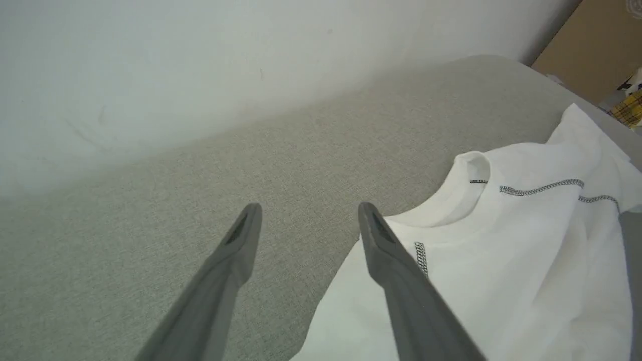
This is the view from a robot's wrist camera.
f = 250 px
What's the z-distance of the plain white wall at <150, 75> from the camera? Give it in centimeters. 30.5 centimeters
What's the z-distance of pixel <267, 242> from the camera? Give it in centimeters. 20.3 centimeters
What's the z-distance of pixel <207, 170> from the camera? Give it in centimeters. 25.0 centimeters
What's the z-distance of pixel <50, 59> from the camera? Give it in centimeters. 24.0 centimeters
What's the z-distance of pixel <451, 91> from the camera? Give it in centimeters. 36.8 centimeters
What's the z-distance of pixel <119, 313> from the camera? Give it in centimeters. 16.8 centimeters
